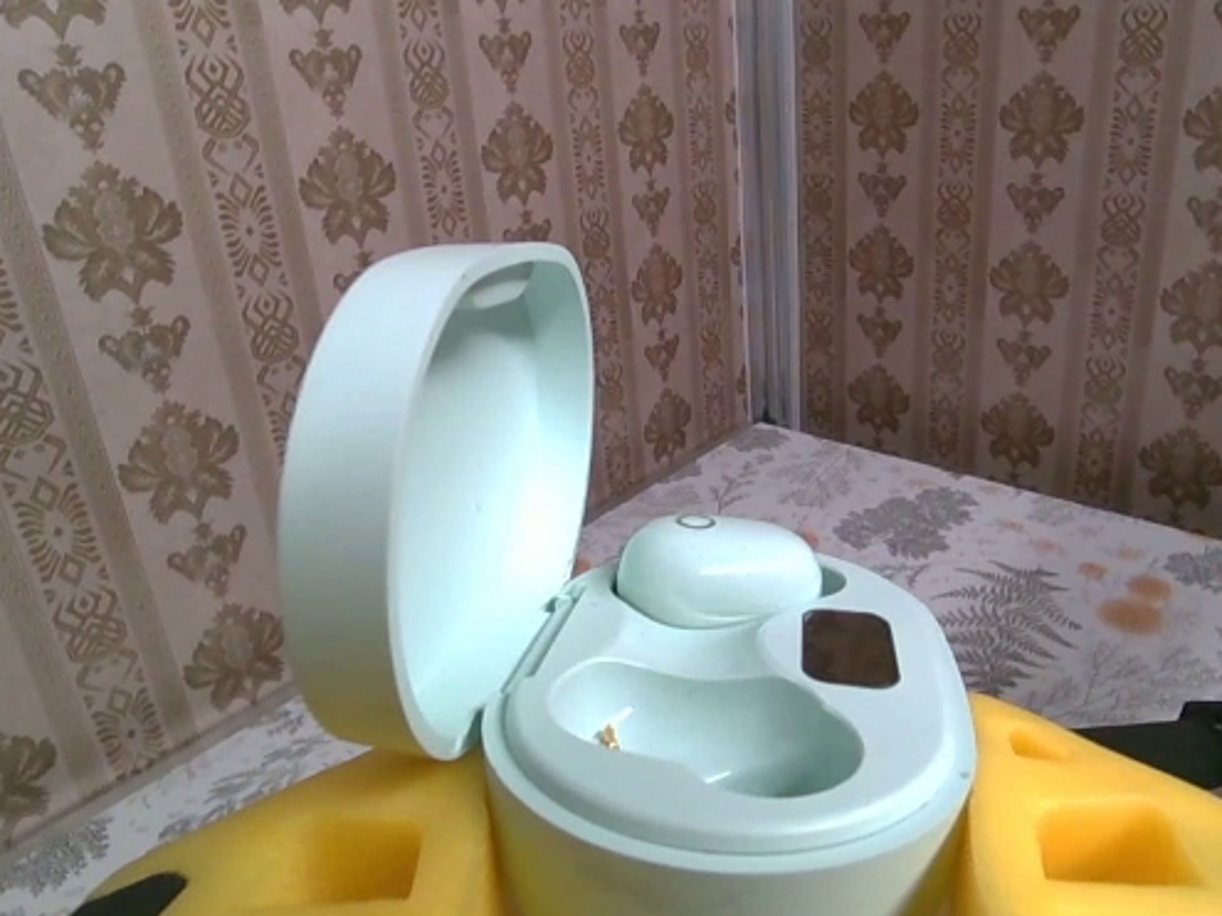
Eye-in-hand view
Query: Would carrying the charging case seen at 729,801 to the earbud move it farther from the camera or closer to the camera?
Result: farther
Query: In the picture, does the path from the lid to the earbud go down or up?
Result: down
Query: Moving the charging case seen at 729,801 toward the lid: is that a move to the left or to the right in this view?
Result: left
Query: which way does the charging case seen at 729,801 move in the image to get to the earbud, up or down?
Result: up
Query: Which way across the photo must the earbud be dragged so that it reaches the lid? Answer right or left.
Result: left
